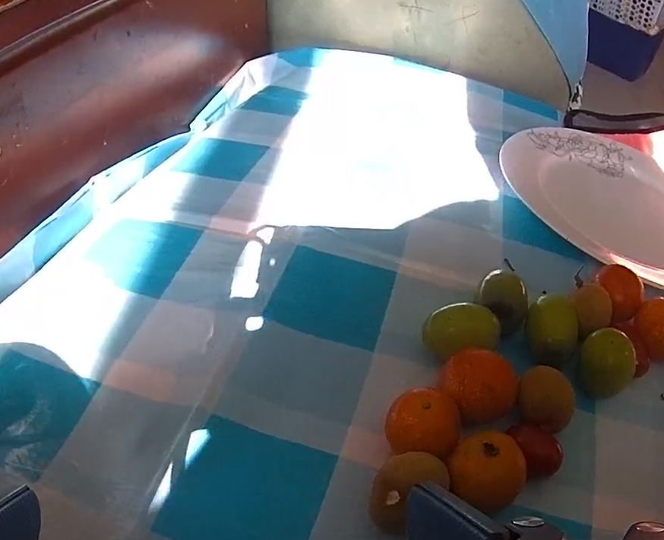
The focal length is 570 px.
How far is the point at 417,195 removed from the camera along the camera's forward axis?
361mm

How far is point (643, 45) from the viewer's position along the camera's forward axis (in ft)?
5.083

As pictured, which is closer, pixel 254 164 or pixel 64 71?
pixel 64 71

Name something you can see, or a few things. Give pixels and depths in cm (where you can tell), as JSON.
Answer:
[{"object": "dark wooden headboard", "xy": [11, 55], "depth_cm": 22.9}, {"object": "brownish fruit", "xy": [398, 487]}]

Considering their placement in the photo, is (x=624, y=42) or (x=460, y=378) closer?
(x=460, y=378)

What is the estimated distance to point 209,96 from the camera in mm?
461

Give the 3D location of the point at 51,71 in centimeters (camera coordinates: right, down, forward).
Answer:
(-14.2, -11.1, 26.2)

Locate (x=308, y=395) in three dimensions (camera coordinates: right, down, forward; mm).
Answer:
(-10, 53, 238)

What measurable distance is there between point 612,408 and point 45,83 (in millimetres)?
327

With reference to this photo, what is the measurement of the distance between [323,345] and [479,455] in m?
0.093

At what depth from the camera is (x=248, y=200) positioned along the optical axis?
1.134 feet

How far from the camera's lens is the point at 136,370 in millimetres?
242

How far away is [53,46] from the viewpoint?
0.844 ft

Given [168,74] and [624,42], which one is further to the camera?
[624,42]

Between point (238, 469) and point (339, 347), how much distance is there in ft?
0.251

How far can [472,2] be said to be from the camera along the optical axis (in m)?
0.488

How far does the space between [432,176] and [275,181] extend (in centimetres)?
10.7

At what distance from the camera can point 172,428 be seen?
22.0cm
